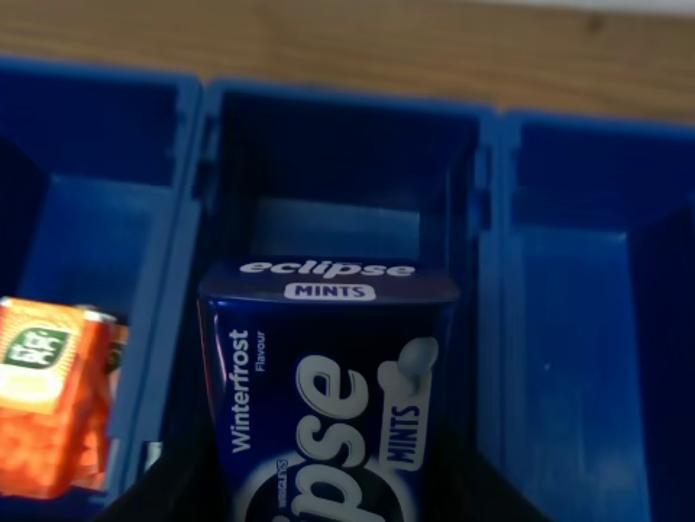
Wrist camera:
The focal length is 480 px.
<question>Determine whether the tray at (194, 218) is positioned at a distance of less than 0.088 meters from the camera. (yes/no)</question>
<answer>no</answer>
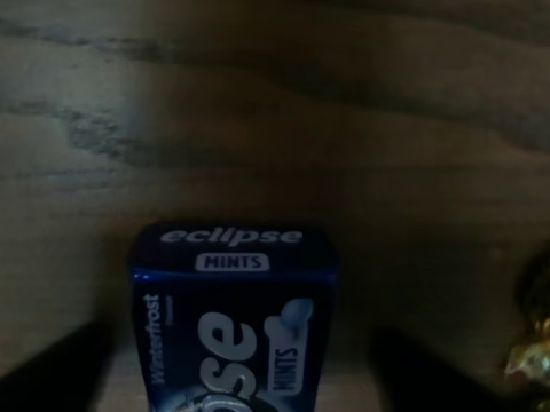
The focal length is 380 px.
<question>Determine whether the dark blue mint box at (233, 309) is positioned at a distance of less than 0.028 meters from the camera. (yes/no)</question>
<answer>no</answer>
